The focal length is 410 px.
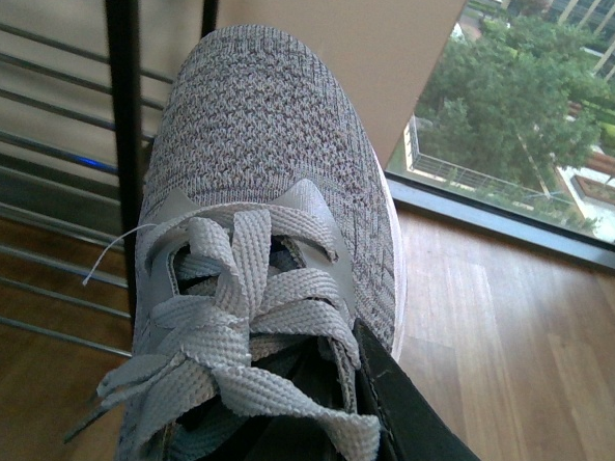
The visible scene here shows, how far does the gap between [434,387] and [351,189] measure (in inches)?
28.46

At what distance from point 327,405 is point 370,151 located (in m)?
0.103

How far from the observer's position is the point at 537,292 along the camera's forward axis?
1.038 m

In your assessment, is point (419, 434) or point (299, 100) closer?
point (419, 434)

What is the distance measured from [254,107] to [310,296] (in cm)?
8.2

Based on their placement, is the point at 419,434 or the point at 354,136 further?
the point at 354,136

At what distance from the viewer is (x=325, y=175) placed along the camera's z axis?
130 mm

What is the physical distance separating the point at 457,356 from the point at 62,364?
0.698 meters

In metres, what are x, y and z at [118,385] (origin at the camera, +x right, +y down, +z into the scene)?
(-0.034, 0.028, 0.074)

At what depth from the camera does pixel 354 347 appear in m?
0.075

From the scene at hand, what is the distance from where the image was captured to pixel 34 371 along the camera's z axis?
0.587 meters

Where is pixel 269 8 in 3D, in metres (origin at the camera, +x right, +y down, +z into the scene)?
(-0.043, -0.251, 0.471)

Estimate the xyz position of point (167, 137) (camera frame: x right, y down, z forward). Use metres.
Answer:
(-0.047, -0.031, 0.140)

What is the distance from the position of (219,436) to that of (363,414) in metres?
0.025

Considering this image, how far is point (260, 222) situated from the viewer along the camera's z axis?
0.269 feet

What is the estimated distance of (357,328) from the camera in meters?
0.081

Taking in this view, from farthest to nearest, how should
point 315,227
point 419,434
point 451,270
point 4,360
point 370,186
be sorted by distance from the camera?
point 451,270, point 4,360, point 370,186, point 315,227, point 419,434

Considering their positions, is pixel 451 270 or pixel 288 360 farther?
pixel 451 270

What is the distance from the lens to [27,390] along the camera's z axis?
0.568 meters

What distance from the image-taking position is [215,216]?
85 millimetres

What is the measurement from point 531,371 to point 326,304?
0.934 metres

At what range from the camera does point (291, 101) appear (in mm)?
142

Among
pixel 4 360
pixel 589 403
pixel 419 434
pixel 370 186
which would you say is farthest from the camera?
pixel 589 403
